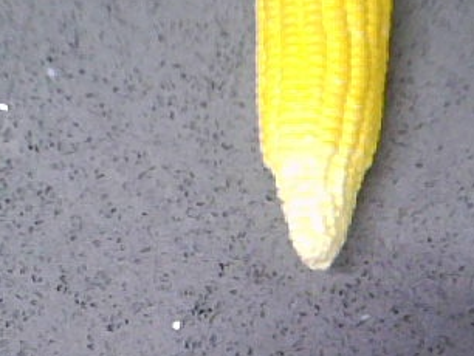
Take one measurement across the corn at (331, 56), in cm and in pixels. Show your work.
True size ≈ 4.3 cm
Edges: (258, 55), (386, 57)
Size in pixels = sqrt((386 - 258)^2 + (57 - 55)^2) = 128 px
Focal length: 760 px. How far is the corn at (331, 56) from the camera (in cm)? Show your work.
Distance from the camera = focal length * true size / size in pixels = 760 * 4.3 / 128 = 25.5 cm
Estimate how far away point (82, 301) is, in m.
0.26
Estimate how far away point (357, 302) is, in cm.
26.1
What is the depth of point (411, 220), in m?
0.27
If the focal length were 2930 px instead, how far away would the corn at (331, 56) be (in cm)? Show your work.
Distance from the camera = focal length * true size / size in pixels = 2930 * 4.3 / 128 = 98.4 cm
